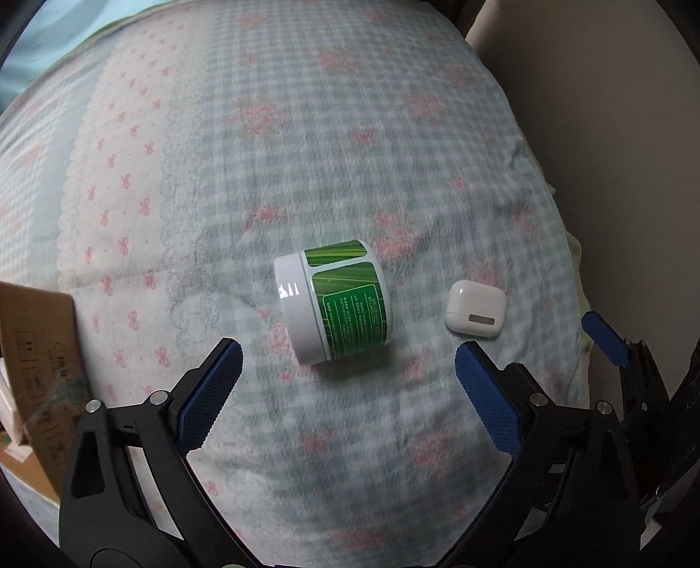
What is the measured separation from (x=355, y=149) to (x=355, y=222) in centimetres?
6.5

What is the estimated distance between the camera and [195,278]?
16.8 centimetres

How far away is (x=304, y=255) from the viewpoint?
0.467ft

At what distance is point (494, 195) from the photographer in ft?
0.744

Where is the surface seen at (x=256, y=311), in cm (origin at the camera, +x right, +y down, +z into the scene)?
(-6.2, 2.6, 17.5)

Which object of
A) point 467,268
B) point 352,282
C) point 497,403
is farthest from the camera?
point 467,268

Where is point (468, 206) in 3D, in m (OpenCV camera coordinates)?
(0.105, -0.058, 0.218)

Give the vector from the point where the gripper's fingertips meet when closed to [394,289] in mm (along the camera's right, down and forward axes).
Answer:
(33, -22, 63)

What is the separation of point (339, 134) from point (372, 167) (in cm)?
4.1

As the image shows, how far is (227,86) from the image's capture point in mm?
195

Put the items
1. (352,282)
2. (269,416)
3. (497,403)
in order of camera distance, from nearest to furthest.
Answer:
(497,403) < (352,282) < (269,416)

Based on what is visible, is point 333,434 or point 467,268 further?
point 467,268

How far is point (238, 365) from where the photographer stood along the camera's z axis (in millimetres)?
102

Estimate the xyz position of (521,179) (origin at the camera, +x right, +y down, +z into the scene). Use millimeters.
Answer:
(188, -101, 241)

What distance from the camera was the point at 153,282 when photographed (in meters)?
0.161

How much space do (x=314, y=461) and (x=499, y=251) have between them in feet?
0.761

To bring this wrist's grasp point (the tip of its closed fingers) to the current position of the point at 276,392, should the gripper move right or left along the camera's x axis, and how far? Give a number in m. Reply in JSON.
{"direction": "left", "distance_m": 0.049}

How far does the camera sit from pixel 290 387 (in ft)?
0.564

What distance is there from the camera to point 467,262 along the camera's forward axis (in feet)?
0.685

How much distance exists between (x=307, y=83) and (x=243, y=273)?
0.609ft

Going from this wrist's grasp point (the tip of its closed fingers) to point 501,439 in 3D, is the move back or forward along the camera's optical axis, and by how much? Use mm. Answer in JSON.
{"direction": "back", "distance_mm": 66}

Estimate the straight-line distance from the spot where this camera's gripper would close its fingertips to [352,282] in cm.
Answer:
3.0

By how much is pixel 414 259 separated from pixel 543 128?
47.4cm

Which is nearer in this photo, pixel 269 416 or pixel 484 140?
pixel 269 416

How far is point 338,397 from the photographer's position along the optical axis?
176 millimetres

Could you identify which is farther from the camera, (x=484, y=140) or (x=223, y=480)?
(x=484, y=140)

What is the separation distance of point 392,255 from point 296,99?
0.163 m
